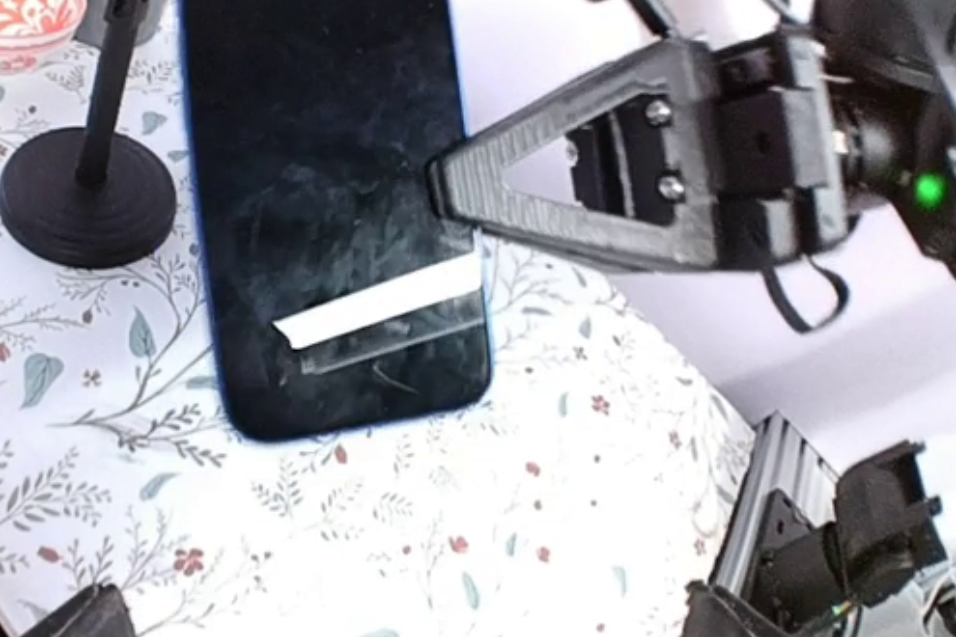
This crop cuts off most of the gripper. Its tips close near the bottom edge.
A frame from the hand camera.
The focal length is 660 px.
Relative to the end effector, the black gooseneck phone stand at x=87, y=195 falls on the left.
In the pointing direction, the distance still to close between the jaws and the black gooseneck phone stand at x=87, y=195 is 27.9 cm.
